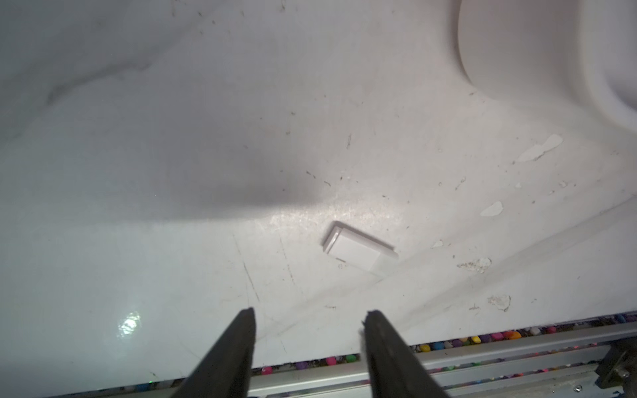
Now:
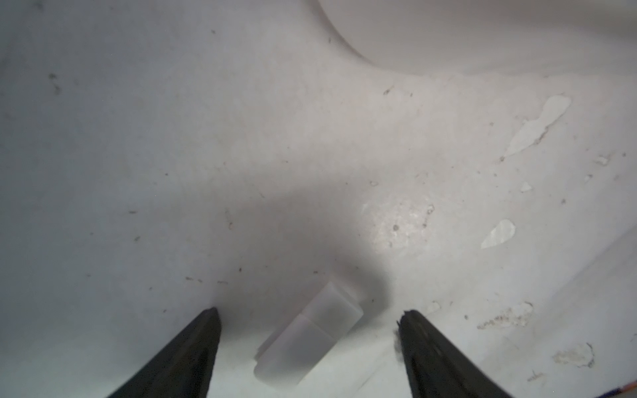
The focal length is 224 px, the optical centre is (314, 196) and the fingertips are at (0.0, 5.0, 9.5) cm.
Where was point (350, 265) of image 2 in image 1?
[405, 198]
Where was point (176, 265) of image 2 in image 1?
[303, 160]
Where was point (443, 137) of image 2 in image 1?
[489, 136]
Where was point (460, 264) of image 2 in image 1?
[464, 221]
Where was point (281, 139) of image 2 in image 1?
[401, 101]
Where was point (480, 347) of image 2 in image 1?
[453, 278]
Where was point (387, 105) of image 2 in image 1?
[468, 102]
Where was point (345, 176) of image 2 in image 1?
[426, 139]
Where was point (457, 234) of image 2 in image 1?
[470, 201]
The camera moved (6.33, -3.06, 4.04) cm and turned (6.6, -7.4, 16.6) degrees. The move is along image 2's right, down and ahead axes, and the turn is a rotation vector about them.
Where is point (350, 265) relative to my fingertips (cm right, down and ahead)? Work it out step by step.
In image 1: (405, 198)
Lens distortion: small
With the camera's turn undone = (405, 198) rotated by (-6.6, 7.4, -16.6) degrees = (441, 192)
Parallax in x = 441 - 350 = 91 px
Pixels from centre = 441 - 314 = 127 px
Depth = (focal length * move right - pixels from centre * move ahead) / parallax = (224 * 6.33 - 127 * 4.04) / 91 = (1417.92 - 513.08) / 91 = 904.84 / 91 = 9.9 cm
Right of the camera ≈ 1.6 cm
Down from the camera ≈ 2.9 cm
From the fingertips = (right, down, depth) - fingertips = (1.6, 2.9, 9.9) - (0.0, 5.0, 9.5) = (1.6, -2.1, 0.4) cm
Between the fingers? maybe
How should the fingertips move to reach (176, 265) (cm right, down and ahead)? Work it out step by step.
In image 1: (303, 160)
Lens distortion: small
With the camera's turn undone = (303, 160) rotated by (-6.6, 7.4, -16.6) degrees = (326, 186)
Parallax in x = 326 - 176 = 150 px
Pixels from centre = 326 - 314 = 12 px
Depth = (focal length * move right - pixels from centre * move ahead) / parallax = (224 * 6.33 - 12 * 4.04) / 150 = (1417.92 - 48.48) / 150 = 1369.44 / 150 = 9.1 cm
Right of the camera = (x - centre x) * depth / focal length = (176 - 314) * 9.1 / 224 = -5.6 cm
Down from the camera = (y - centre y) * depth / focal length = (265 - 196) * 9.1 / 224 = 2.8 cm
From the fingertips = (right, down, depth) - fingertips = (-5.6, 2.8, 9.1) - (0.0, 5.0, 9.5) = (-5.6, -2.2, -0.4) cm
Between the fingers? no
